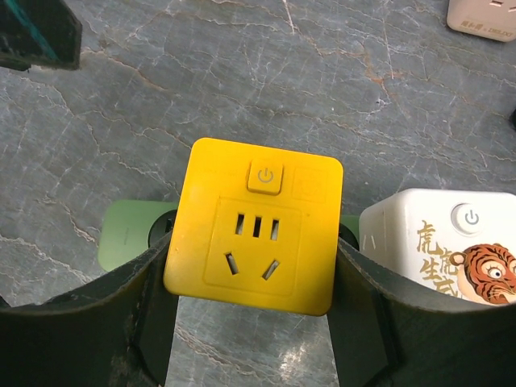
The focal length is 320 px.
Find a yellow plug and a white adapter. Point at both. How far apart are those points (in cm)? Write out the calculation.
Yellow plug: at (255, 235), depth: about 11.0 cm
White adapter: at (489, 19), depth: about 24.1 cm
Gap in the image plane: about 23.4 cm
Depth gap = 24.1 - 11.0 = 13.1 cm
Total distance = sqrt(gap in the image plane^2 + depth gap^2) = sqrt(23.4^2 + 13.1^2) = 26.8 cm
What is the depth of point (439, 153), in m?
0.23
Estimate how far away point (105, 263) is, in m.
0.19
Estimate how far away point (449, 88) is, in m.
0.25
